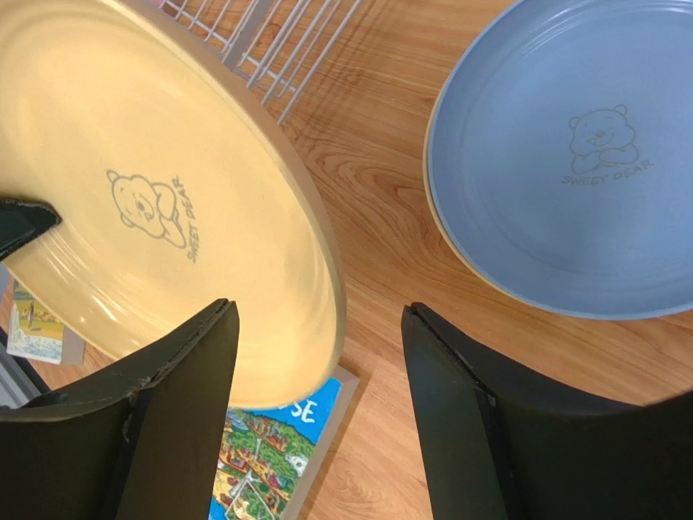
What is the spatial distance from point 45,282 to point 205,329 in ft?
0.570

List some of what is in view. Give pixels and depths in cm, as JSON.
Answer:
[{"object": "blue plate", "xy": [614, 150], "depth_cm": 28.2}]

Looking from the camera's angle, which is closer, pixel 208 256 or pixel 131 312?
pixel 208 256

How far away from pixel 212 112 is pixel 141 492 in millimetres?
107

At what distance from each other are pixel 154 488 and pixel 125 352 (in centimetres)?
18.1

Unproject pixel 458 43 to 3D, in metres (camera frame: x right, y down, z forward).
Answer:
(0.080, -0.157, 0.344)

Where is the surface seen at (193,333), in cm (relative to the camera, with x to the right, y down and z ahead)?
(-3.8, 1.8, 11.4)

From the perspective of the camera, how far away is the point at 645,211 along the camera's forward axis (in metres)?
0.271

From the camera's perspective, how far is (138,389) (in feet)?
0.259

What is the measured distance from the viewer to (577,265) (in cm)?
28.0

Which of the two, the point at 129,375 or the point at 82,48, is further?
the point at 82,48

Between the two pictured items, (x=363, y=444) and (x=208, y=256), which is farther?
(x=363, y=444)

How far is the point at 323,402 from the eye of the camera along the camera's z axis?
0.337 m

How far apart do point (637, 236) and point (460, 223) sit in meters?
0.096

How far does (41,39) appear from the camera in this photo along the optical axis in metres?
0.153

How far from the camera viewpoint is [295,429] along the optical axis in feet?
1.137

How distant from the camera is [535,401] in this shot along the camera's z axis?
74mm

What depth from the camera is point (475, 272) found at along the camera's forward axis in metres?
0.286
